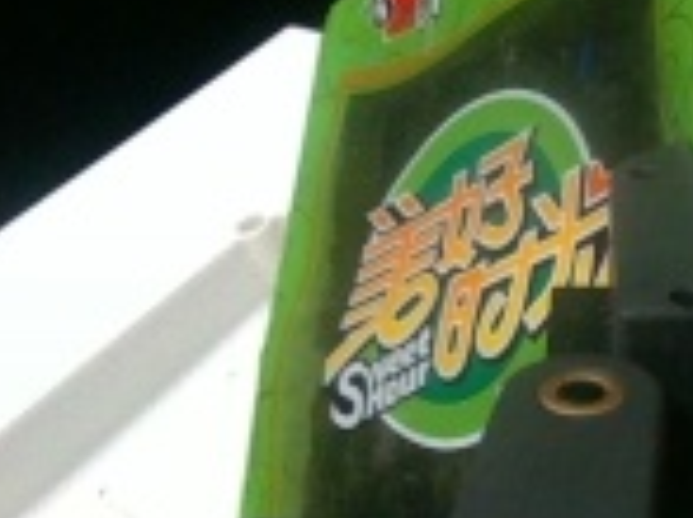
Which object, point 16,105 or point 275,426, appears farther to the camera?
point 16,105

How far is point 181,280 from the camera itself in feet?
1.494

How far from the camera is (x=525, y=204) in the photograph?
13.6cm

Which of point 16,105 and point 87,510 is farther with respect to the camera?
point 16,105

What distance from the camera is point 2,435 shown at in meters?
0.423

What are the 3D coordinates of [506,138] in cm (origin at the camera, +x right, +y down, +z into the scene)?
(2.3, -1.7, 14.5)

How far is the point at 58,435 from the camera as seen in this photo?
0.435 meters

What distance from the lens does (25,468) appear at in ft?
1.412

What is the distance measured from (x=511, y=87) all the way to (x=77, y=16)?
1.213m

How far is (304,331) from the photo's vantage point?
18.2 cm

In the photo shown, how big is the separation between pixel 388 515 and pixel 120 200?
0.482 m

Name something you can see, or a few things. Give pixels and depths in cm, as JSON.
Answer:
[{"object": "packet", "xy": [549, 242], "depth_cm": 12.8}]

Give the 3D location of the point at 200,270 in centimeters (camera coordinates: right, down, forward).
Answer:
(-5.8, 0.4, 45.8)

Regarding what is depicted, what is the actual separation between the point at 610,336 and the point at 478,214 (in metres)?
0.069

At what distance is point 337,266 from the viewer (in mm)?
178

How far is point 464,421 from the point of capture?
0.135 m

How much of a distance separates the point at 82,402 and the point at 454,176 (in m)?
0.311

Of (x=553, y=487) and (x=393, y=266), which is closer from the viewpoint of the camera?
(x=553, y=487)
